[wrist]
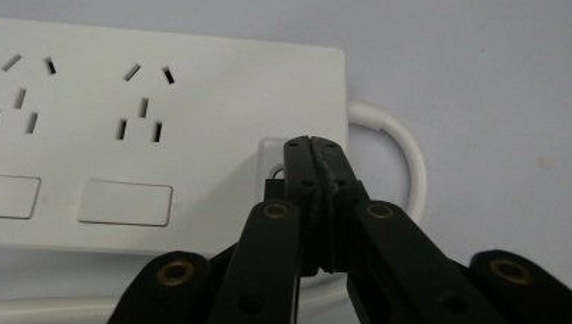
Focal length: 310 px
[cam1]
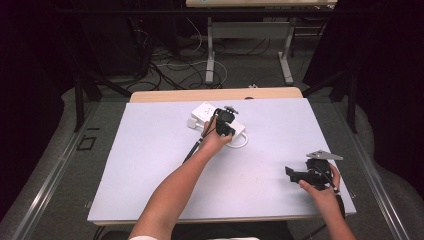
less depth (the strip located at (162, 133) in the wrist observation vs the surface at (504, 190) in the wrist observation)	the strip located at (162, 133) in the wrist observation
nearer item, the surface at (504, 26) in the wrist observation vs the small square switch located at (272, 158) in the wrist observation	the small square switch located at (272, 158) in the wrist observation
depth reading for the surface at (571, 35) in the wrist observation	17.0 cm
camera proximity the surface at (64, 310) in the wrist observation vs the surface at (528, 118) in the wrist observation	the surface at (64, 310) in the wrist observation
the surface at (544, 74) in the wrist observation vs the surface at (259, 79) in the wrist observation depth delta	3.9 cm
